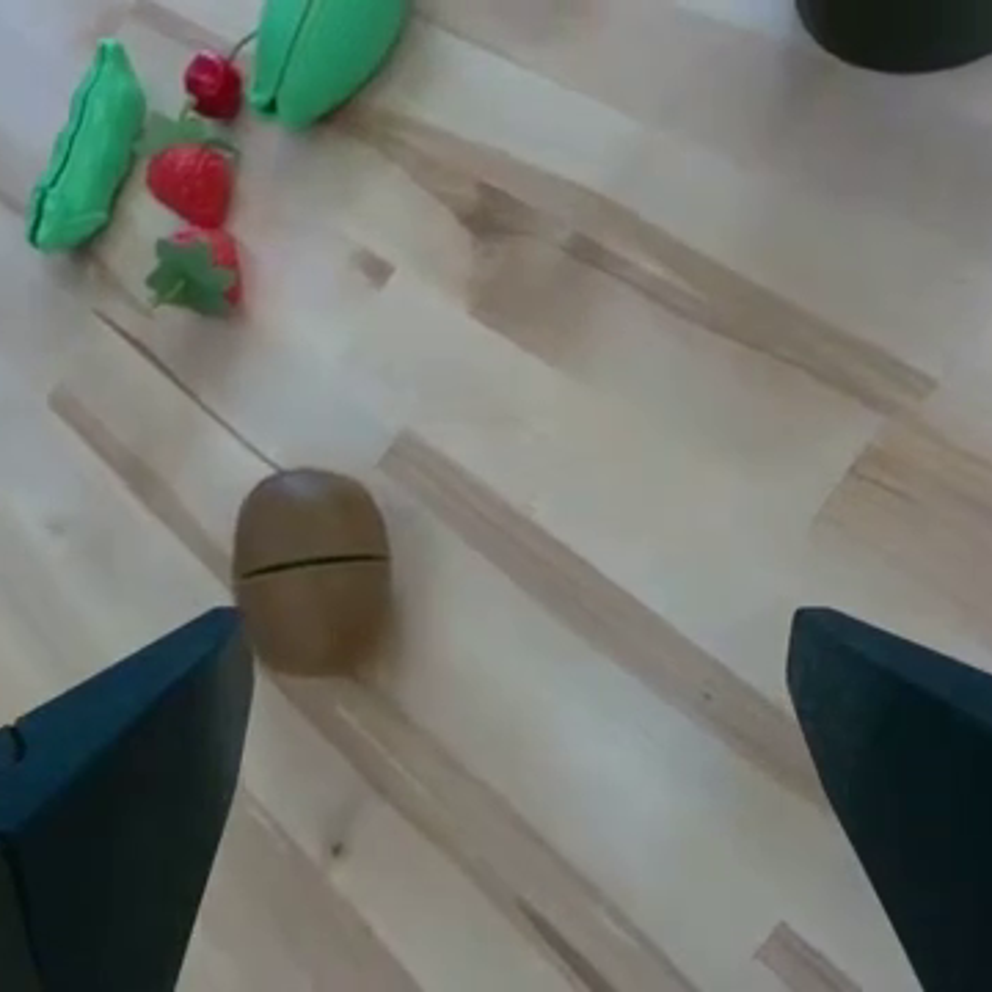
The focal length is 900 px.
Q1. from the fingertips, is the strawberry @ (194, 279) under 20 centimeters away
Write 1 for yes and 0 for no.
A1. 0

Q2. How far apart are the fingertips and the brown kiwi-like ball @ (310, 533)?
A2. 16.9 centimeters

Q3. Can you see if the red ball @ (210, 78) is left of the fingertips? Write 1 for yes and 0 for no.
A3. 1

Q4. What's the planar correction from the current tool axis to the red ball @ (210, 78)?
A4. left: 11.5 centimeters, up: 8.6 centimeters

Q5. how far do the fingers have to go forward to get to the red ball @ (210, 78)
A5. 31.0 centimeters

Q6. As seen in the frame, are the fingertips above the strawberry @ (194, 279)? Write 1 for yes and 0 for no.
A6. 0

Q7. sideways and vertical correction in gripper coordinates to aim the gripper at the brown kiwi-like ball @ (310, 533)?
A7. left: 5.6 centimeters, down: 5.1 centimeters

